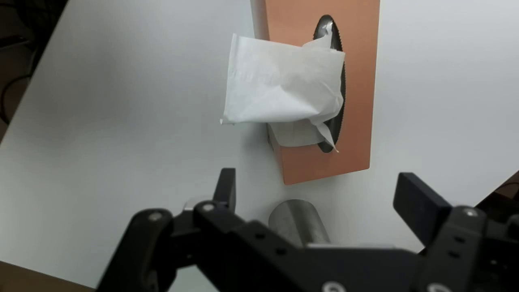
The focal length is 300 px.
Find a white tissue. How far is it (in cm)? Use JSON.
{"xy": [284, 76], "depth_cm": 25.1}
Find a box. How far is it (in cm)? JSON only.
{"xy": [285, 18], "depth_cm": 28.8}
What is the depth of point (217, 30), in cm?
39.9
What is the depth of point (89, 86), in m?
0.41
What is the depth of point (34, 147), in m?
0.43
